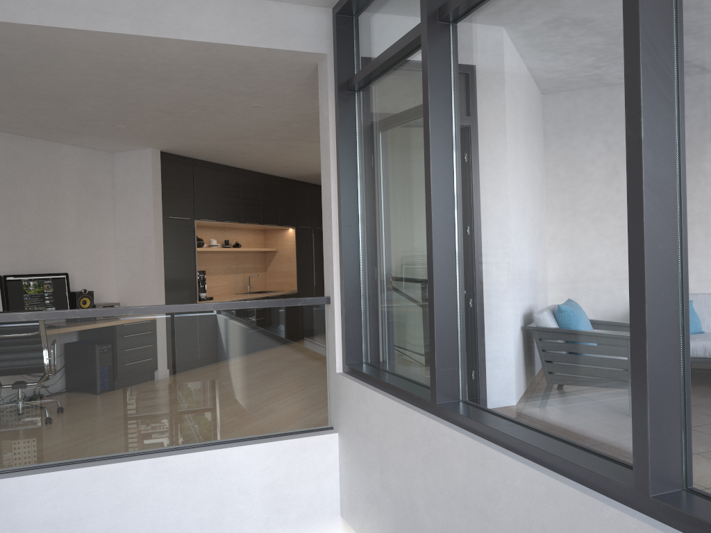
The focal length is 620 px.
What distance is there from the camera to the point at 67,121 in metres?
5.74

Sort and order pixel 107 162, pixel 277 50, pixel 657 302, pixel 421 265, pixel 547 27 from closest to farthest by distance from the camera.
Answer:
pixel 657 302 → pixel 547 27 → pixel 421 265 → pixel 277 50 → pixel 107 162

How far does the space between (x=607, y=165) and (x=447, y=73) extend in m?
1.13

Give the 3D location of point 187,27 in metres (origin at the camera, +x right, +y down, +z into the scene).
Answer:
(-1.02, -1.44, 3.72)

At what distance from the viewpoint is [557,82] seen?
7.29 ft

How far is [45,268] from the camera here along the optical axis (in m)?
6.51

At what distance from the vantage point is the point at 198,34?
3.74 metres

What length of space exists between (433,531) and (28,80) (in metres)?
4.07

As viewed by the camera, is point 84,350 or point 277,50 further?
point 277,50

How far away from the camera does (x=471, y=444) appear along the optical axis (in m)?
2.53

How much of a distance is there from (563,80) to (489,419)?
138 cm

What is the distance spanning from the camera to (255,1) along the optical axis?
3869mm

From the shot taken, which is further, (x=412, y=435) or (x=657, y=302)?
(x=412, y=435)

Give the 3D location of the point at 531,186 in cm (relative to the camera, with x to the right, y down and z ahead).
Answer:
(68, -31, 238)

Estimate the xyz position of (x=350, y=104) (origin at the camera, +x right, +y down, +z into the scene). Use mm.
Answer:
(-30, -1064, 4042)

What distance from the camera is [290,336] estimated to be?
406 centimetres

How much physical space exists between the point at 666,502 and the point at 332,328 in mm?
2641

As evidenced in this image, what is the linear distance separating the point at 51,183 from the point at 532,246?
5.83 m

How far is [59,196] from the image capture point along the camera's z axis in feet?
21.9

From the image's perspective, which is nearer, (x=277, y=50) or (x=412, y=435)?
(x=412, y=435)

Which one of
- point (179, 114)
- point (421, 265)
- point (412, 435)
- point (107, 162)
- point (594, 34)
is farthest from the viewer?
point (107, 162)

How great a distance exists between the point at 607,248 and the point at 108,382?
2.92 m

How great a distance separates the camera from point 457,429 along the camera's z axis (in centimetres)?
266
